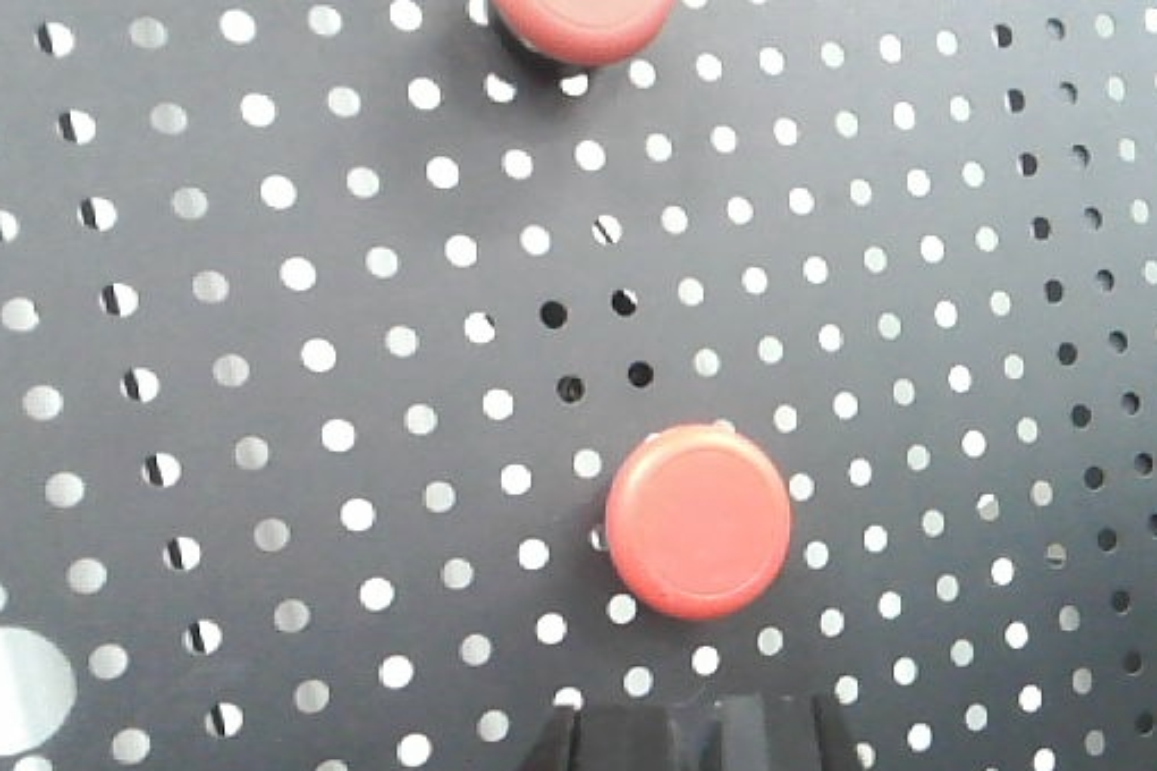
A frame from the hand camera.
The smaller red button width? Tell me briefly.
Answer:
The physical width of the smaller red button comes out to 3.9 centimetres.
